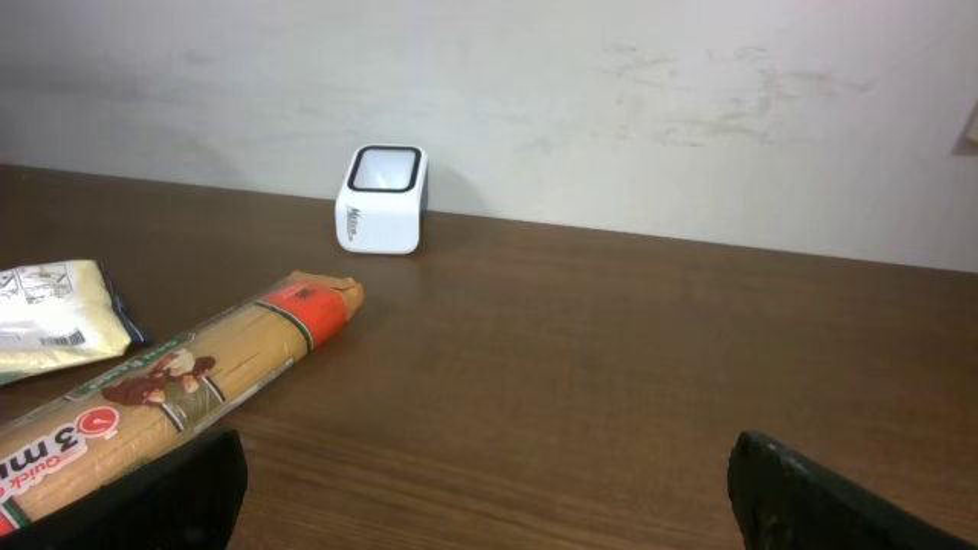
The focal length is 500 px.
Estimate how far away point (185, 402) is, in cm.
30.2
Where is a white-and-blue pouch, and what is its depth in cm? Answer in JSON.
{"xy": [54, 312], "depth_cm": 38.4}
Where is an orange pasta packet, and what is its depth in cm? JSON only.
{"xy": [170, 384], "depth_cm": 30.6}
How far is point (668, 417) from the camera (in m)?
0.344
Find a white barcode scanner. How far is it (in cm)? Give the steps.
Position in the image: (384, 200)
Edges: (338, 196), (422, 203)
Size in pixels = √((422 − 338)² + (203 − 196)²) = 84 px
Real size ≈ 9.0 cm
Depth = focal length × real size ÷ size in pixels = 500 × 9.0 ÷ 84 = 53.6 cm
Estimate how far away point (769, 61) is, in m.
0.500
